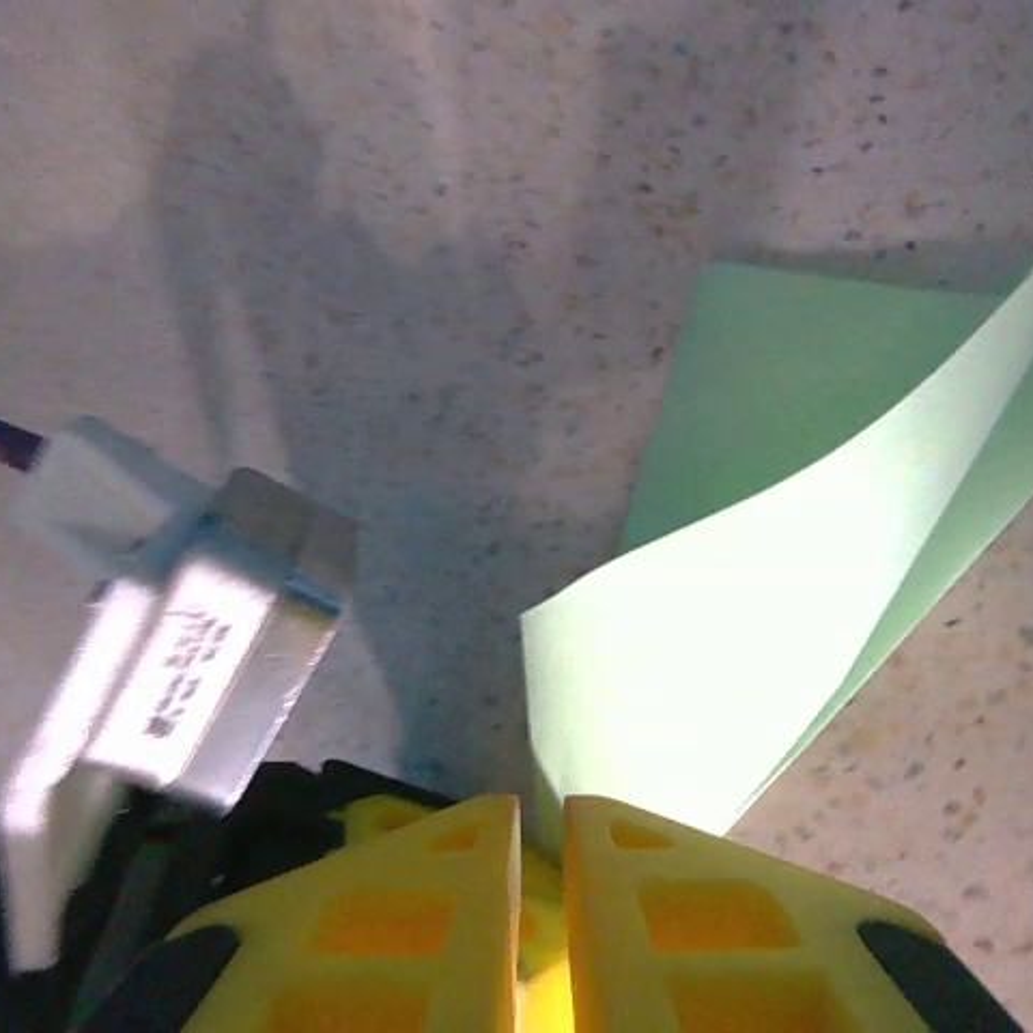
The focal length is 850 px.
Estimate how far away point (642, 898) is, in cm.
6.9
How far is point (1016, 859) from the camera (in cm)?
13.2
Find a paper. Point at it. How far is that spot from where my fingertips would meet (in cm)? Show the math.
Where the fingertips would meet: pixel (540, 838), depth ≈ 9.3 cm
Paper: pixel (823, 483), depth ≈ 14.6 cm
Forward = object depth - fingertip depth = 14.6 - 9.3 = 5.3 cm
Right of the fingertips ≈ 5.0 cm
Down from the fingertips ≈ -4.2 cm
Distance = sqrt(forward^2 + right^2 + down^2) = sqrt(5.3^2 + 5.0^2 + (-4.2)^2) = 8.4 cm
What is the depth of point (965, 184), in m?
0.135
